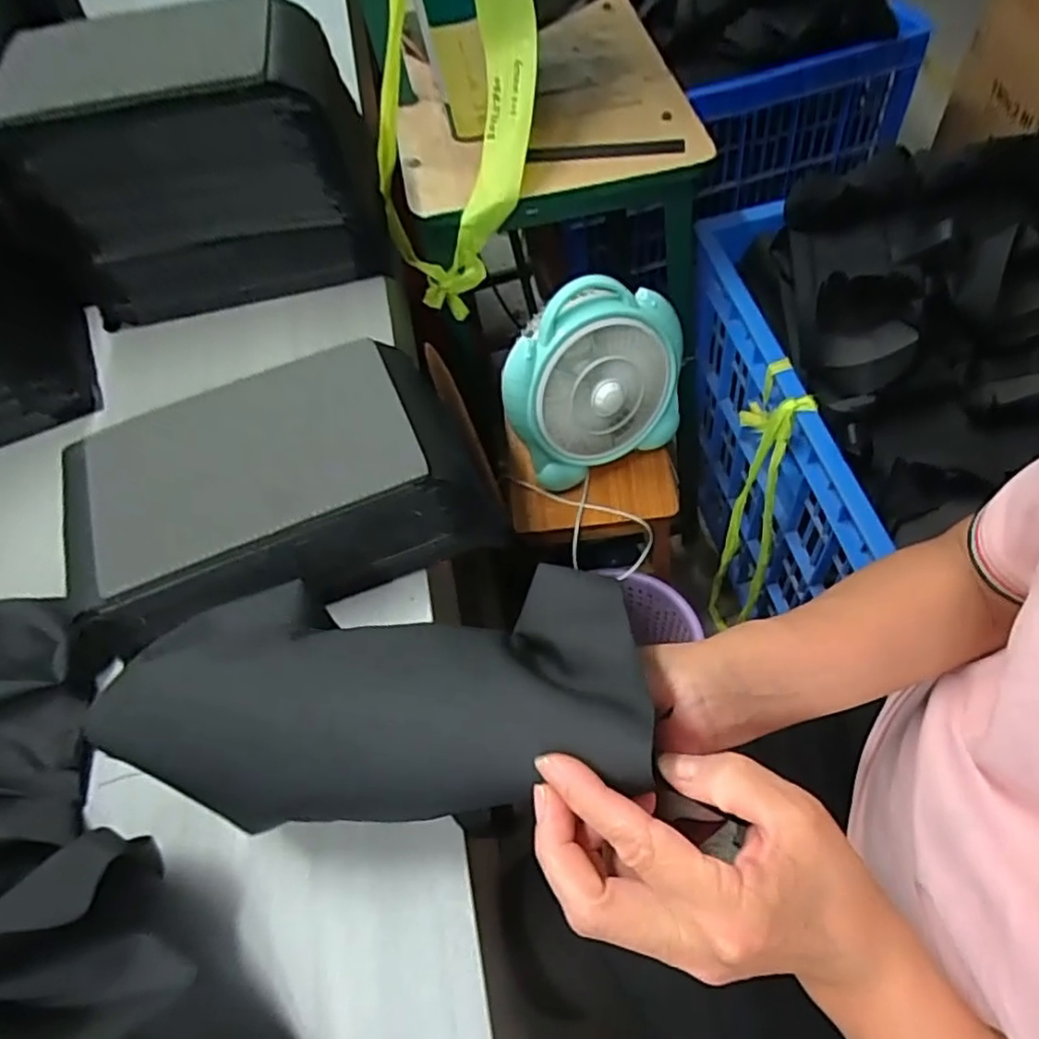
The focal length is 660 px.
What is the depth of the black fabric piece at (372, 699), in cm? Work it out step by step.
Edges: (89, 727), (648, 681)
Actual span: about 27.4 cm
Span in pixels = sqrt((648 - 89)^2 + (727 - 681)^2) = 561 px
Distance from the camera = focal length * actual span / span in pixels = 660 * 27.4 / 561 = 32.2 cm
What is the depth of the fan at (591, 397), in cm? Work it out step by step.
Edges: (575, 278), (575, 488)
Actual span: about 26.6 cm
Span in pixels = 488 - 278 = 210 px
Distance from the camera = focal length * actual span / span in pixels = 660 * 26.6 / 210 = 83.6 cm
